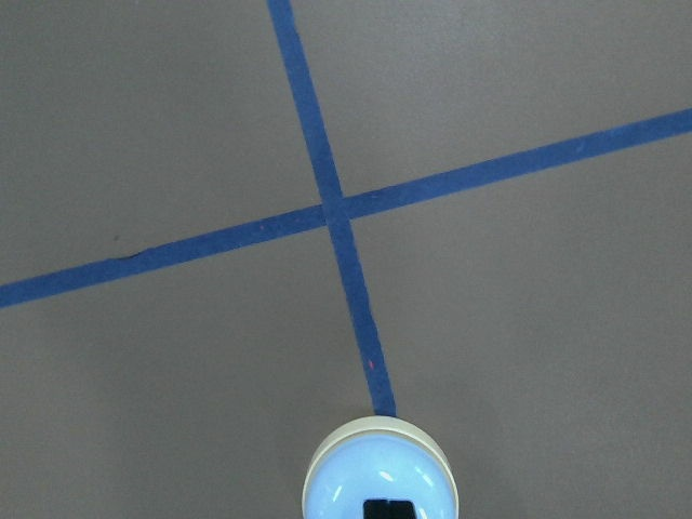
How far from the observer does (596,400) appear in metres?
0.213

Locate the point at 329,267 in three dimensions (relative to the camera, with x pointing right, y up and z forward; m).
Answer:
(-0.007, -0.004, 0.220)

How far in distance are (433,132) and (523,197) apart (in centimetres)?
4.8

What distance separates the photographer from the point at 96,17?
227 mm

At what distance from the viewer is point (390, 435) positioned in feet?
0.657

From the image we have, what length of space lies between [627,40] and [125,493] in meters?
0.298

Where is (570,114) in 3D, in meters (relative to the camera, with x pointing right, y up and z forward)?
(0.097, 0.062, 0.215)

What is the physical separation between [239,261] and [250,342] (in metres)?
0.036

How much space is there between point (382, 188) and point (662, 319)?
0.433 ft

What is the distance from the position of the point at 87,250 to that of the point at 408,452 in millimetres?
165

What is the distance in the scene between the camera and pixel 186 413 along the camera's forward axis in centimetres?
22.3

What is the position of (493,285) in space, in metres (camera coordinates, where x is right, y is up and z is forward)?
(0.064, -0.012, 0.216)

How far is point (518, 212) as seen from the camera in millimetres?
216

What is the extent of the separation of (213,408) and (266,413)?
0.078 feet

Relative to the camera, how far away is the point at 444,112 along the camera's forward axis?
0.716 ft

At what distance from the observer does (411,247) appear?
0.218 metres

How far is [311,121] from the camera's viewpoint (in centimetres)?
22.1

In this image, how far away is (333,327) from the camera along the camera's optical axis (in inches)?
8.65
